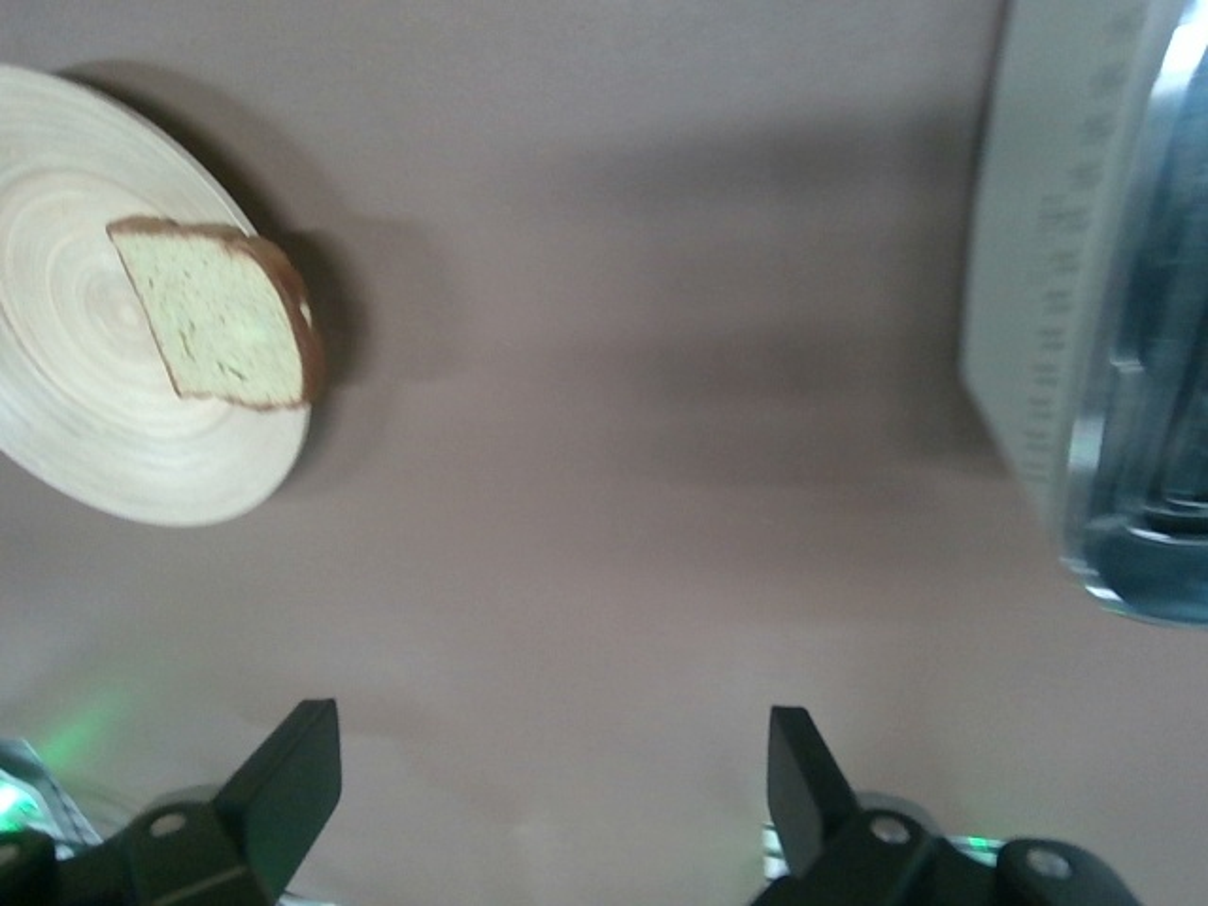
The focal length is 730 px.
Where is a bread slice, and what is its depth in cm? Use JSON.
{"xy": [219, 291], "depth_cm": 41.7}
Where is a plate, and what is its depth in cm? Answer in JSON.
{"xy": [95, 419], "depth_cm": 54.0}
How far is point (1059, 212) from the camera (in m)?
0.244
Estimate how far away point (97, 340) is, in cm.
51.1
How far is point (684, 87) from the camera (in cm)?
36.8
